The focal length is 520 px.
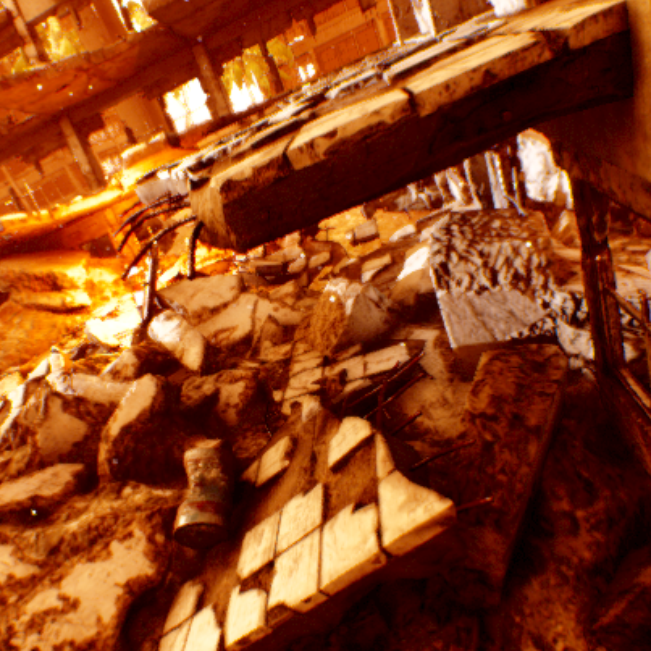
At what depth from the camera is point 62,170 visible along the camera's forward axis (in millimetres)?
40365

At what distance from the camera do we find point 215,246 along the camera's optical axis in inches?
111

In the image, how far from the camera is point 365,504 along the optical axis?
3515 mm

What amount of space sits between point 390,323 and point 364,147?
16.5ft

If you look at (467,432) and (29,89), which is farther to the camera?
(29,89)

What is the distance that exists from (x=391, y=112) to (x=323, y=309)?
18.1 feet

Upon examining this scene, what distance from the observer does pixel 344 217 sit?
13576 millimetres

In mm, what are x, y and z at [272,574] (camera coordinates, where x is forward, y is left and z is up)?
(3838, 421, -1942)

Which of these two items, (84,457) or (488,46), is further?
(84,457)

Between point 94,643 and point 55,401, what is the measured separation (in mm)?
3382

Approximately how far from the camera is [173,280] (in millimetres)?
12768

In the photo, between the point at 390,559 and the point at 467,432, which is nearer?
the point at 390,559

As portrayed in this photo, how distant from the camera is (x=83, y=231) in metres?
17.7

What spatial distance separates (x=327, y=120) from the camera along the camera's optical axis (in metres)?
2.82

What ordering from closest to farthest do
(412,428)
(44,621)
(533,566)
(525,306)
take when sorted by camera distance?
1. (533,566)
2. (44,621)
3. (525,306)
4. (412,428)

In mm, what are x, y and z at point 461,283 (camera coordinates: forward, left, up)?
(5628, -1378, 405)

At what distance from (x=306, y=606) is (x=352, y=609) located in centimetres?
136

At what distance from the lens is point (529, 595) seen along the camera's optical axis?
3.95 metres

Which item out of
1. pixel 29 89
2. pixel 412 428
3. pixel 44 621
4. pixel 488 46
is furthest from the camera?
pixel 29 89

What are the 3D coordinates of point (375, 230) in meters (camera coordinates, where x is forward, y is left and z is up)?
(11.98, -1.05, 2.07)

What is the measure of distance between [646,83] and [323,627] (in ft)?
11.1

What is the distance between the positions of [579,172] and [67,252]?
56.0ft

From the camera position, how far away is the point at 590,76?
2.20 metres
